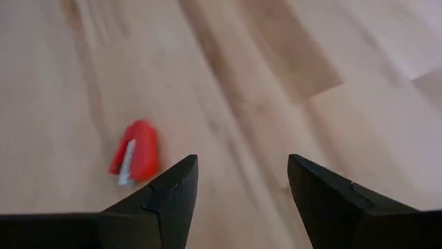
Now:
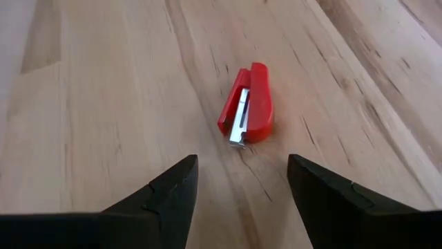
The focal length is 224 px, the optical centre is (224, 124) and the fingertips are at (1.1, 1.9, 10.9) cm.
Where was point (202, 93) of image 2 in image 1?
[105, 142]
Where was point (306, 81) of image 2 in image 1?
[187, 127]
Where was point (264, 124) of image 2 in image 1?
[142, 170]
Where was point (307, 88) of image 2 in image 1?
[187, 133]
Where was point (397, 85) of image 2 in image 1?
[253, 125]
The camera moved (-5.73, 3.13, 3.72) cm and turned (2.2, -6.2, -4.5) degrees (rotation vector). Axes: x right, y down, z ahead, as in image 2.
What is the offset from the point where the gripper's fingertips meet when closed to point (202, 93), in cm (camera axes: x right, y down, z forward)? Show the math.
In image 1: (105, 142)
Lens distortion: small
With the camera's turn undone = (105, 142) rotated by (-2.2, 6.2, 4.5) degrees = (133, 142)
Parallax in x = 133 − 202 = -69 px
Pixels from centre = 133 − 224 = -91 px
Depth = (focal length × move right − pixels from centre × move ahead) / parallax = (224 × (-5.73) − (-91) × 3.72) / (-69) = (-1283.52 − (-338.52)) / (-69) = -945 / (-69) = 13.7 cm
Right of the camera = (x − centre x) × depth / focal length = (202 − 224) × 13.7 / 224 = -1.3 cm
Down from the camera = (y − centre y) × depth / focal length = (93 − 124) × 13.7 / 224 = -1.9 cm
Offset = (right, down, depth) − fingertips = (-1.3, -1.9, 13.7) − (1.1, 1.9, 10.9) = (-2.4, -3.8, 2.8) cm
Between the fingers? no
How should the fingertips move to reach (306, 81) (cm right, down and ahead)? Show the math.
In image 1: (187, 127)
Lens distortion: small
With the camera's turn undone = (187, 127) rotated by (-2.2, 6.2, 4.5) degrees = (211, 134)
Parallax in x = 211 − 306 = -95 px
Pixels from centre = 211 − 224 = -13 px
Depth = (focal length × move right − pixels from centre × move ahead) / parallax = (224 × (-5.73) − (-13) × 3.72) / (-95) = (-1283.52 − (-48.36)) / (-95) = -1235.16 / (-95) = 13.0 cm
Right of the camera = (x − centre x) × depth / focal length = (306 − 224) × 13.0 / 224 = 4.8 cm
Down from the camera = (y − centre y) × depth / focal length = (81 − 124) × 13.0 / 224 = -2.5 cm
Offset = (right, down, depth) − fingertips = (4.8, -2.5, 13.0) − (1.1, 1.9, 10.9) = (3.7, -4.4, 2.1) cm
Between the fingers? no
